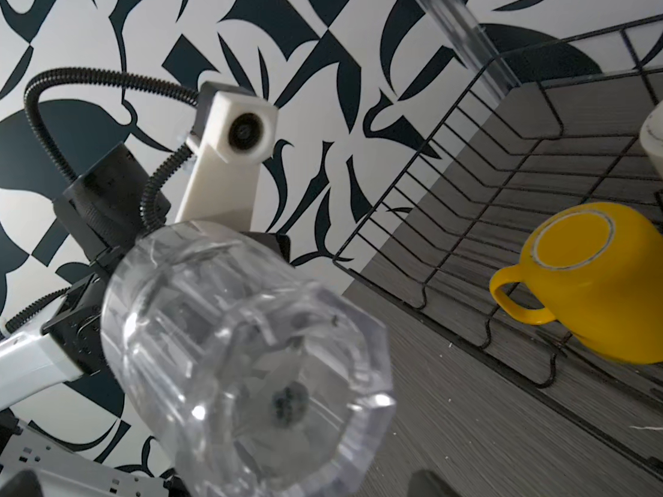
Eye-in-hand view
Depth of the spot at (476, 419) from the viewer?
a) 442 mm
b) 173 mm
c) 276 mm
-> a)
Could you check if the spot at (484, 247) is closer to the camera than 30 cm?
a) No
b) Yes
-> a)
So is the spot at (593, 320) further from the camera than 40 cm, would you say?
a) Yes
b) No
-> b)
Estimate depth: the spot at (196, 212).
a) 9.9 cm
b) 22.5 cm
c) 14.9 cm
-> b)
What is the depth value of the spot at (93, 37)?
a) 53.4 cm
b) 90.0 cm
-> a)
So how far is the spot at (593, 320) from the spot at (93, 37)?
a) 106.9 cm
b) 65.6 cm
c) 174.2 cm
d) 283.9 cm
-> b)
